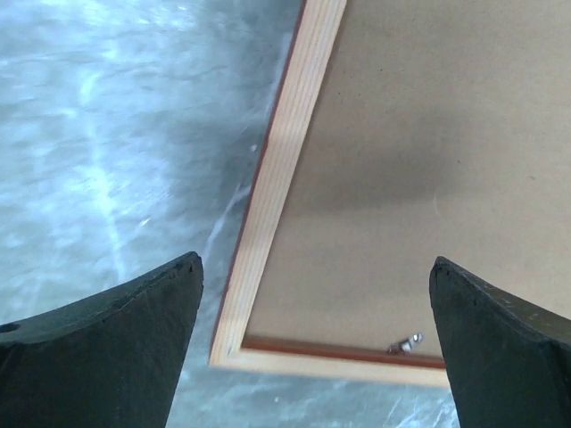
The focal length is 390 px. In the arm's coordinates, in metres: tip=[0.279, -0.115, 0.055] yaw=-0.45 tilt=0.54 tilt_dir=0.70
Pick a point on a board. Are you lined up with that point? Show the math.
Board: pixel (499, 149)
Spot straight below the gripper: (297, 213)
Error right in the image ~ 0.107 m
Error up in the image ~ 0.029 m
Image right, in the arm's axes = (cos(yaw), sin(yaw)) = (cos(-0.45), sin(-0.45)) = (0.900, -0.435)
Image up, in the arm's axes = (-sin(yaw), cos(yaw)) = (0.435, 0.900)
Move = error right * image right + error up * image up = 0.107 * (0.900, -0.435) + 0.029 * (0.435, 0.900) = (0.109, -0.020) m
Goal = tip + move = (0.279, -0.115) + (0.109, -0.020) = (0.388, -0.135) m
Distance to move = sqrt(0.109**2 + (-0.020)**2) = 0.111 m
Lined up (within 0.02 m)? 0.111 >= 0.02, so no
